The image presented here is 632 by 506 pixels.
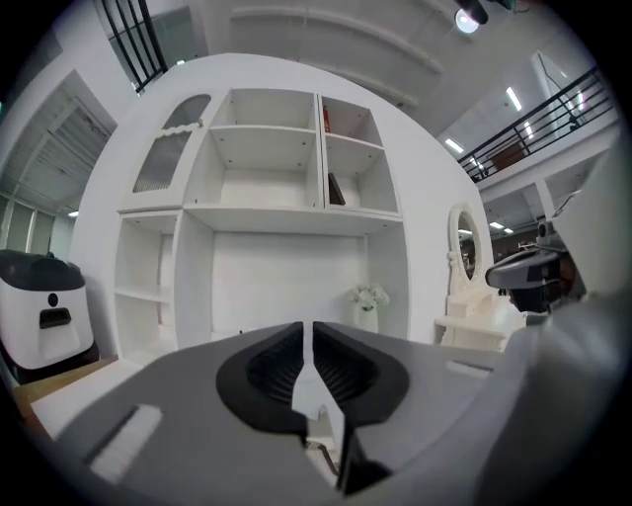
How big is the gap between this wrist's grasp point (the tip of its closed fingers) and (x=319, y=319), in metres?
0.555

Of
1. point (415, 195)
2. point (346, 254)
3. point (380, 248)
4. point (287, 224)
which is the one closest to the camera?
point (287, 224)

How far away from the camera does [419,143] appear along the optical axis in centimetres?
100.3

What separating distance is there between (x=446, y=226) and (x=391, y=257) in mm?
832

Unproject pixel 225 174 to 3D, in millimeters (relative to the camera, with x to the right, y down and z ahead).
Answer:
(-405, -358, 609)

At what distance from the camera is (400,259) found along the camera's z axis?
477 mm

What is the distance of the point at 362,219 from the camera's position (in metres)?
0.459

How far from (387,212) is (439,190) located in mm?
1001

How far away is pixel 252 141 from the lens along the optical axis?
18.79 inches

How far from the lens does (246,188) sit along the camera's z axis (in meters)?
0.623

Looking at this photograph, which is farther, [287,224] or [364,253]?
[364,253]

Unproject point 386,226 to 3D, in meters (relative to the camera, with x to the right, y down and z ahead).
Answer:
(0.289, -0.087, 0.529)

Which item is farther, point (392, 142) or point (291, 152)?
point (392, 142)

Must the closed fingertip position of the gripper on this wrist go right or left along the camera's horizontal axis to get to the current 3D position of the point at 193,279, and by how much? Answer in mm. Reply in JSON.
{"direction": "left", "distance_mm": 382}

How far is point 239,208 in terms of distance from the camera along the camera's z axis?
0.364 metres

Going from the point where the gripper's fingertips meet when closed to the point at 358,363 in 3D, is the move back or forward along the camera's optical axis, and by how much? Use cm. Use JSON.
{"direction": "back", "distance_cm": 5.2}

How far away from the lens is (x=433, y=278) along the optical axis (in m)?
0.778

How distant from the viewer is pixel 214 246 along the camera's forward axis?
56.6 centimetres

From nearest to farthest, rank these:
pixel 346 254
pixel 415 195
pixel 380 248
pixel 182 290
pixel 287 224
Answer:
pixel 182 290 < pixel 287 224 < pixel 380 248 < pixel 346 254 < pixel 415 195

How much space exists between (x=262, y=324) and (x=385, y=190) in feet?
2.414

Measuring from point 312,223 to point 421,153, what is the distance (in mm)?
1283

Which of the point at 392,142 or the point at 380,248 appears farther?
the point at 392,142

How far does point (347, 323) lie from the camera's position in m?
0.625

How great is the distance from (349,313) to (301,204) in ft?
1.793

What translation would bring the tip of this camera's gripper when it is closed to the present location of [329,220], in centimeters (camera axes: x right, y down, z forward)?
(5.2, -14.7, 36.4)

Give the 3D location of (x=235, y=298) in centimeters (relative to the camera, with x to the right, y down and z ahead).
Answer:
(-30.7, 20.2, 55.4)

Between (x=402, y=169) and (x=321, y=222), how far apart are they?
2.757 ft
